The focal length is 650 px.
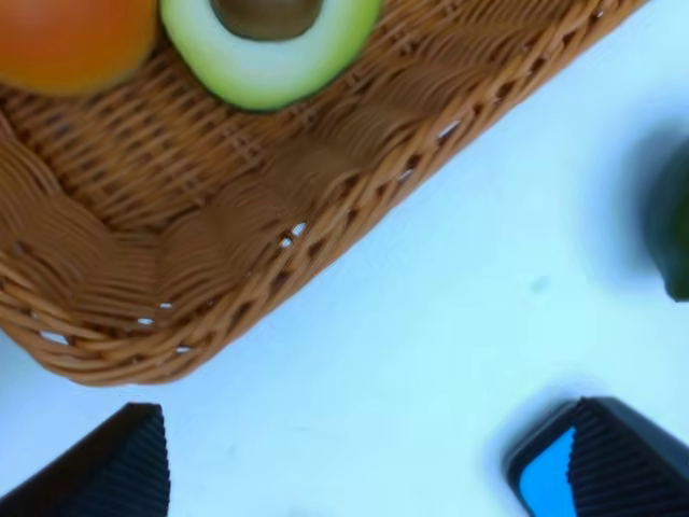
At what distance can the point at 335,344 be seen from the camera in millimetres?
262

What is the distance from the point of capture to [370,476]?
0.26 m

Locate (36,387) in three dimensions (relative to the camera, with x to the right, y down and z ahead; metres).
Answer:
(-0.109, 0.048, 0.236)

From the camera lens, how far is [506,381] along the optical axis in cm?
27.8

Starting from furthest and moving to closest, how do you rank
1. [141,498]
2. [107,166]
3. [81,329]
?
[107,166], [81,329], [141,498]

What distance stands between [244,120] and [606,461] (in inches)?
6.86

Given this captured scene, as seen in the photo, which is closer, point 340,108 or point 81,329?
point 81,329

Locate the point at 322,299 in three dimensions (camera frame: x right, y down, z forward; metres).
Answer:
(-0.008, 0.018, 0.261)

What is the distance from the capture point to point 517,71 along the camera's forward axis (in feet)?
0.60

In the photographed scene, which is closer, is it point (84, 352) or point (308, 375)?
point (84, 352)

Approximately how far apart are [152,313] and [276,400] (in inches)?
3.88

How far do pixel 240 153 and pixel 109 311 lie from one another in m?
0.09

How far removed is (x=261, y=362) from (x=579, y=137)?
0.548 ft

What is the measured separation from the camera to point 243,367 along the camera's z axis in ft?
0.83

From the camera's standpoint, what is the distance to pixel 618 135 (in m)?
0.29

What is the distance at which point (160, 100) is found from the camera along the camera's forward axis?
0.755 ft

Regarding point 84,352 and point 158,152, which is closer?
point 84,352

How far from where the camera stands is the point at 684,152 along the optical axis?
0.29 m

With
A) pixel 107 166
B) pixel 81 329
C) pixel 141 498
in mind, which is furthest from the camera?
pixel 107 166

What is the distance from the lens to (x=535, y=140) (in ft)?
0.92

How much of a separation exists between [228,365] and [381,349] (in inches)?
2.41

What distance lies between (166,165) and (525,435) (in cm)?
18.3

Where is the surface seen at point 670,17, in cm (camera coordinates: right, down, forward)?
(14.8, -10.7, 29.8)
